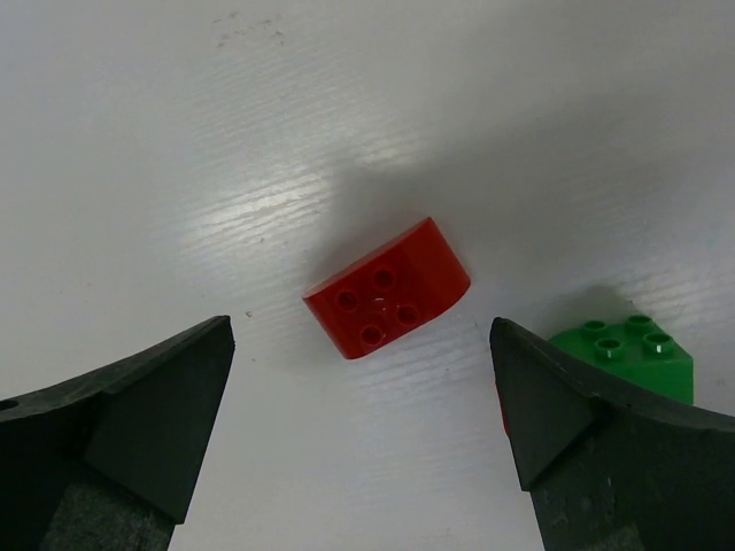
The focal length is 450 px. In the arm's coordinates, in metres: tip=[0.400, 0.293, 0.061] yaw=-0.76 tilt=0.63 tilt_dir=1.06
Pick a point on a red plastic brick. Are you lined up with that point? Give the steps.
Red plastic brick: pixel (409, 280)
Going straight down, the gripper lands at: (372, 308)
Gap right in the image ≈ 0.014 m
Gap up in the image ≈ 0.012 m
Image right, in the arm's axes = (cos(yaw), sin(yaw)) = (cos(-0.76), sin(-0.76)) = (0.725, -0.689)
Image up, in the arm's axes = (-sin(yaw), cos(yaw)) = (0.689, 0.725)
Move = gap right × image right + gap up × image up = 0.014 × (0.725, -0.689) + 0.012 × (0.689, 0.725) = (0.018, -0.001) m
New position = tip + move = (0.400, 0.293) + (0.018, -0.001) = (0.418, 0.292) m
Distance to move = √(0.018² + (-0.001)²) = 0.018 m
Lined up (within 0.02 m)? 0.018 < 0.02, so yes
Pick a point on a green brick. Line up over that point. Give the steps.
Green brick: pixel (634, 350)
Going straight down, the gripper lands at: (372, 308)
Gap right in the image ≈ 0.093 m
Gap up in the image ≈ -0.009 m
Image right, in the arm's axes = (cos(yaw), sin(yaw)) = (cos(-0.76), sin(-0.76)) = (0.725, -0.689)
Image up, in the arm's axes = (-sin(yaw), cos(yaw)) = (0.689, 0.725)
Move = gap right × image right + gap up × image up = 0.093 × (0.725, -0.689) + (-0.009) × (0.689, 0.725) = (0.061, -0.071) m
New position = tip + move = (0.400, 0.293) + (0.061, -0.071) = (0.461, 0.222) m
Distance to move = √(0.061² + (-0.071)²) = 0.094 m
Already lined up (within 0.02 m)? 0.094 ≥ 0.02, so no
